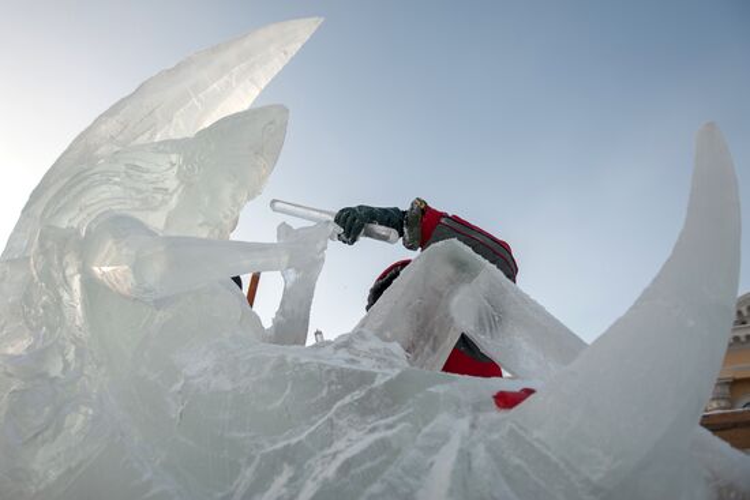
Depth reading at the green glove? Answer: 231 centimeters
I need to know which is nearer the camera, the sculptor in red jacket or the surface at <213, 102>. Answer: the surface at <213, 102>
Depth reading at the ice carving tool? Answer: 237 centimeters
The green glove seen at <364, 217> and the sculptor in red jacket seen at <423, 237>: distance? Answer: 22 centimeters
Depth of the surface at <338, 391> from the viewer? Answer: 133 centimeters
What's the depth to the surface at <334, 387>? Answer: 133 centimeters
